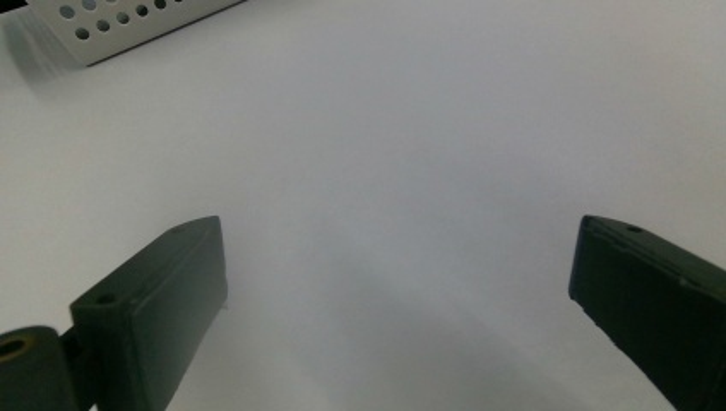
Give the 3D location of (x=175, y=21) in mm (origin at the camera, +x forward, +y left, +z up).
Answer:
(300, 152, 149)

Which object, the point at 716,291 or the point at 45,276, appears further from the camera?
the point at 45,276

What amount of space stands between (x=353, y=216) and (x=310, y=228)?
0.067ft

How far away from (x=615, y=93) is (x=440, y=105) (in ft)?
0.315

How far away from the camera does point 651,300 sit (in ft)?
0.233

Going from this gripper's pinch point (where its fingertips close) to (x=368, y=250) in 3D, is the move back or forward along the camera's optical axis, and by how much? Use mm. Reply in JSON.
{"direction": "forward", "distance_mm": 48}

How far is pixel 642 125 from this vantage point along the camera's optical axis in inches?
7.40

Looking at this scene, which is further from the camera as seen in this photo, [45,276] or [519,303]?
[45,276]

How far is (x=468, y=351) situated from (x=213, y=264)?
0.094 m

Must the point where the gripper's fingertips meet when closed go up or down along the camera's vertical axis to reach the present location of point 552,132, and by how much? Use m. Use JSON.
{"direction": "up", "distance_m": 0.044}

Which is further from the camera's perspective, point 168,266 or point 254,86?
point 254,86

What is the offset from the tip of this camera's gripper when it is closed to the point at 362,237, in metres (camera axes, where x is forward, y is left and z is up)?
(0.053, 0.009, -0.008)

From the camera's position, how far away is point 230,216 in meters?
0.180

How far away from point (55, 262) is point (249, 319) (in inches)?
4.14

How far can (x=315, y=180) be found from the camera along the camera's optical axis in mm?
188

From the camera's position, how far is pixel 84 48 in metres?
0.273

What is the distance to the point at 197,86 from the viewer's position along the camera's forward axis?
25.2 centimetres

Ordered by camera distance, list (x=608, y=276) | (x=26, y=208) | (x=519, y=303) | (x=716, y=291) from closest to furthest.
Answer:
(x=716, y=291)
(x=608, y=276)
(x=519, y=303)
(x=26, y=208)

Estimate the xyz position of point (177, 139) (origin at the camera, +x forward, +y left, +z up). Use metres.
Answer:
(0.220, 0.110, 0.039)

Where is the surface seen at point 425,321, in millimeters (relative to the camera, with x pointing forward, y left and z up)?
(140, -24, -44)

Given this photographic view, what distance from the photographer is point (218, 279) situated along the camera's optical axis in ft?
0.285

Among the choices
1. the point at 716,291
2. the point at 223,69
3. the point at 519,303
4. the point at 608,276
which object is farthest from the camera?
the point at 223,69

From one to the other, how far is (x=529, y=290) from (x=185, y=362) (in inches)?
4.78

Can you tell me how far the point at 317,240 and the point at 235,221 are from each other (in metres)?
0.043

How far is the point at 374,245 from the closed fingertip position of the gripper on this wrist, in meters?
0.051

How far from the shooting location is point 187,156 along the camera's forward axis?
0.210 m

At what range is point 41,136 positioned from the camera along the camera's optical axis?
0.774 feet
